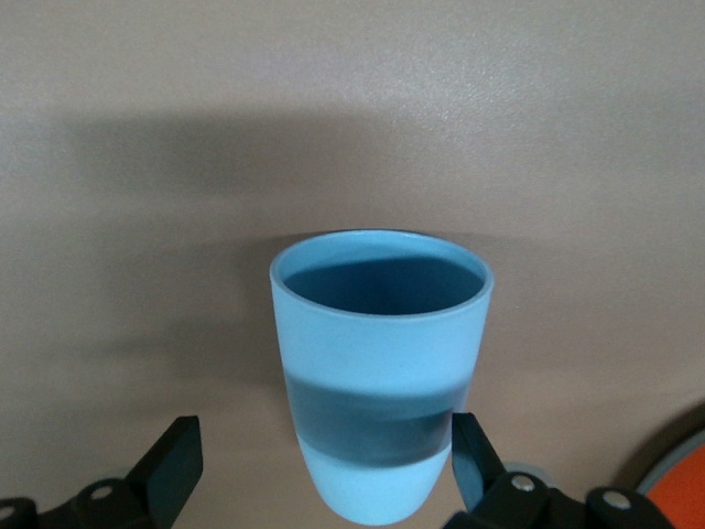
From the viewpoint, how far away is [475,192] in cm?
18.1

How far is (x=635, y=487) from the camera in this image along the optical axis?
0.758 feet

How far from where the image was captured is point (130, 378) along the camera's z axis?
0.206 meters

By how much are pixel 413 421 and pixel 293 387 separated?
0.045 meters

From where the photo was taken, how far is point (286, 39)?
16.2 centimetres

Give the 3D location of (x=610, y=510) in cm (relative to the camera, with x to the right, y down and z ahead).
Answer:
(5.5, 5.3, 9.2)

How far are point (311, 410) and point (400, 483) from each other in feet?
0.142

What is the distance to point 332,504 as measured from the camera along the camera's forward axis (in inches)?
6.85

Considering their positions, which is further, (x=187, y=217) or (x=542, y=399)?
(x=542, y=399)

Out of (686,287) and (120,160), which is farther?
(686,287)

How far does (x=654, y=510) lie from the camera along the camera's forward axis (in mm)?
92

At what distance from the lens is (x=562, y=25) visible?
0.530ft

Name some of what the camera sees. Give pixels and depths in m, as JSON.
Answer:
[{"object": "small light-blue tapered plastic cup", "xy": [380, 369], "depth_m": 0.133}]

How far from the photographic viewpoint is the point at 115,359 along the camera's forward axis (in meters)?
0.203

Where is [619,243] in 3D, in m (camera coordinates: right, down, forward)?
(0.118, -0.010, 0.189)

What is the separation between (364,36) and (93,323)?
0.173 meters

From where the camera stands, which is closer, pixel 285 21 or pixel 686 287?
pixel 285 21

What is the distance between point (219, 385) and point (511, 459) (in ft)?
0.514
